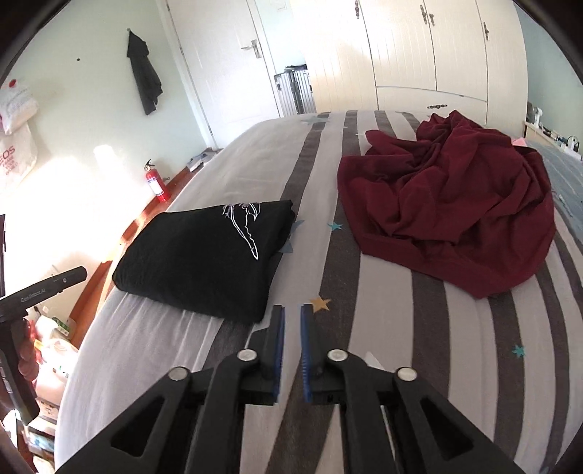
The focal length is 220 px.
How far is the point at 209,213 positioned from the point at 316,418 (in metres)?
0.299

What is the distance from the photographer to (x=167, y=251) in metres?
0.286

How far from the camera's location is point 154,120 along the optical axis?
57.87 inches

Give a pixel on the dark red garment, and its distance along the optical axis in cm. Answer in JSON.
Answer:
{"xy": [452, 204], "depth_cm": 23.1}

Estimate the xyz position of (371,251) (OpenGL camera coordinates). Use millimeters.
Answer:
(90, 0, -243)

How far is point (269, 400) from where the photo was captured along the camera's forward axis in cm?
6.5

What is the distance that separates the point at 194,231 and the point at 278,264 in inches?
5.38

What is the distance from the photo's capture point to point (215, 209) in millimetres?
324

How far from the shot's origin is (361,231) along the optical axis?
0.261 metres

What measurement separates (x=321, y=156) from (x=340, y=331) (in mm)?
366

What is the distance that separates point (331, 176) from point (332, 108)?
112.3cm

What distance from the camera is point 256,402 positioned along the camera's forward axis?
6.5cm

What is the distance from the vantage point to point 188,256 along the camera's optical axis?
0.269 meters

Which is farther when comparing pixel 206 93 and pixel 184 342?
pixel 206 93

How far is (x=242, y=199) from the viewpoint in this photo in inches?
14.97

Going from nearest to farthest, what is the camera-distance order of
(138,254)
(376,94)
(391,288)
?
1. (391,288)
2. (138,254)
3. (376,94)

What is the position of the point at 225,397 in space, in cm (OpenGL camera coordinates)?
(-2.0, -4.4, -5.5)

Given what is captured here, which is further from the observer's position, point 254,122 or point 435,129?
point 254,122
